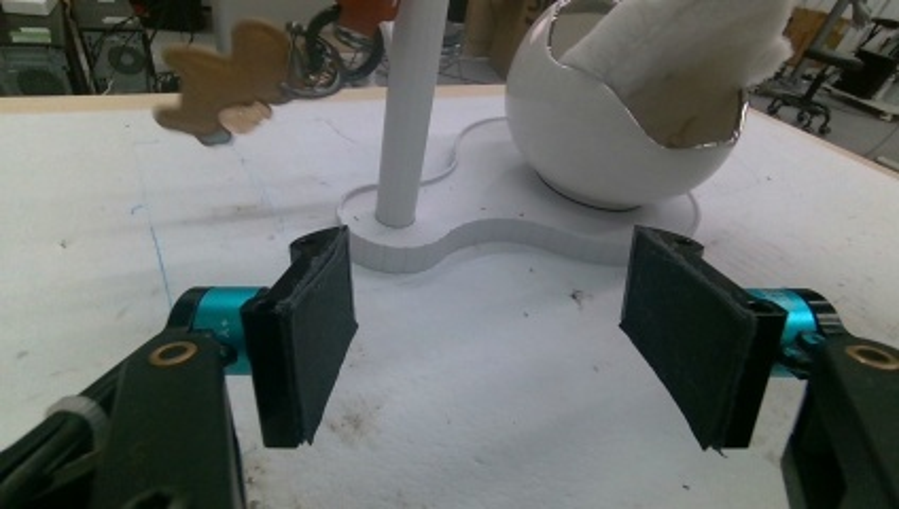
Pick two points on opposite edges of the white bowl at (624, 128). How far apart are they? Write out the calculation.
True size ≈ 12.4 cm
Edge pixels: (518, 50), (702, 179)
Apparent size = √((702 − 518)² + (179 − 50)²) = 225 px
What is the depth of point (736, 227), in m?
0.327
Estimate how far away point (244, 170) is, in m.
0.268
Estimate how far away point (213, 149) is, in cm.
27.9
